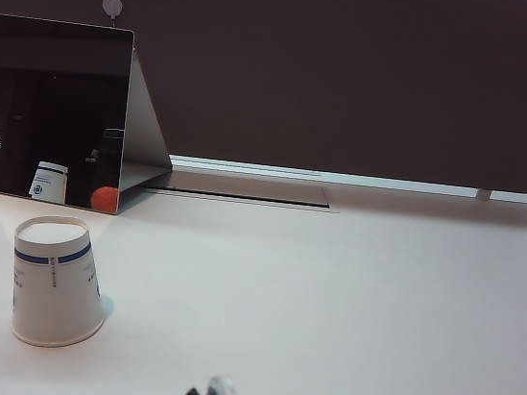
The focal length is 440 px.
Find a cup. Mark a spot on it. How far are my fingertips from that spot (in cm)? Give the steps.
Where the fingertips would meet: at (204, 394), depth ≈ 9.6 cm
Cup: at (58, 302), depth ≈ 33.8 cm
Forward = object depth - fingertip depth = 33.8 - 9.6 = 24.2 cm
Right of the fingertips ≈ -13.6 cm
Down from the fingertips ≈ 2.3 cm
Distance = √(forward² + right² + down²) = √(24.2² + (-13.6)² + 2.3²) = 27.9 cm
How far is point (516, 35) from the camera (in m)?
0.697
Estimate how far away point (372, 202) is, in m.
0.741
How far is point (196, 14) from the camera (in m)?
0.693
